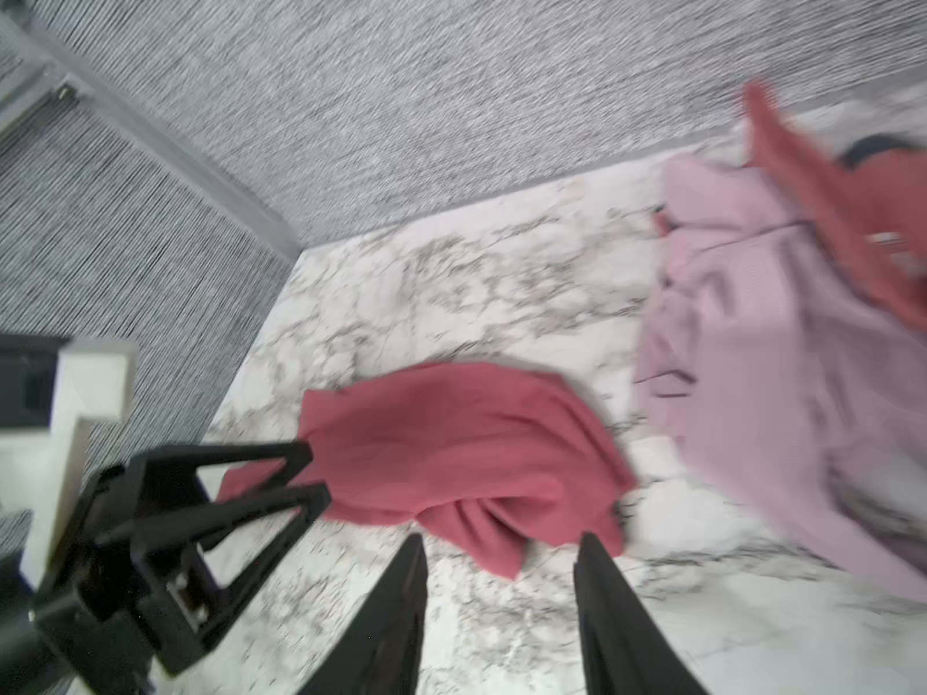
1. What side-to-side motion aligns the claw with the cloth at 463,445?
left 0.033 meters
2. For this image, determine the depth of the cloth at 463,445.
0.348 meters
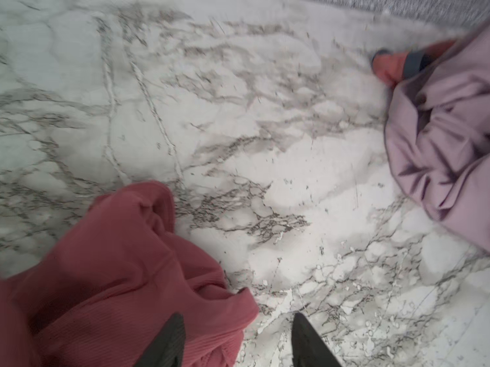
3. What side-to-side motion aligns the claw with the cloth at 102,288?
left 0.088 meters
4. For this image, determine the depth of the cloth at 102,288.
0.148 meters
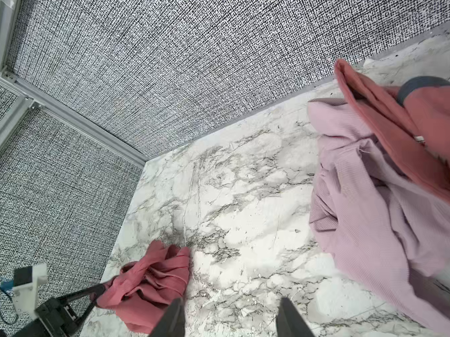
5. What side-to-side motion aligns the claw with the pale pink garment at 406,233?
right 0.162 meters
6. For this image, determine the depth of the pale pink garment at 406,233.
0.204 meters
